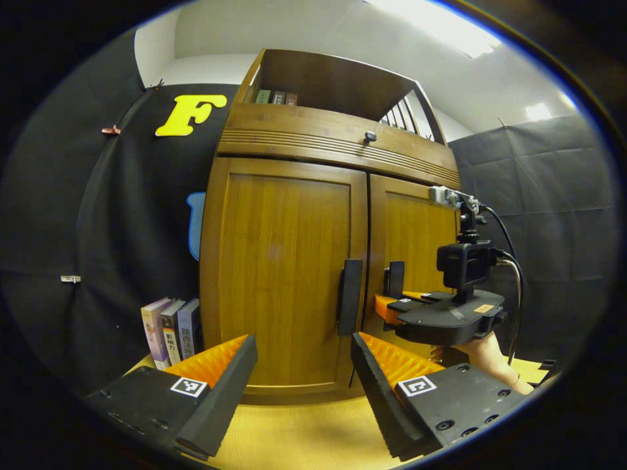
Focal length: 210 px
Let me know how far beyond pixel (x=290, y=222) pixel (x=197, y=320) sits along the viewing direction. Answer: Roughly 0.099 m.
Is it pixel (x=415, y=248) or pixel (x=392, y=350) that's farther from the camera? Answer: Pixel (x=415, y=248).
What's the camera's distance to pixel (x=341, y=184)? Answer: Roughly 0.363 m.
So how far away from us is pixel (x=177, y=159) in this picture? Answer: Roughly 0.668 m.
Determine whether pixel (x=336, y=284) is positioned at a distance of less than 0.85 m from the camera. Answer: Yep.
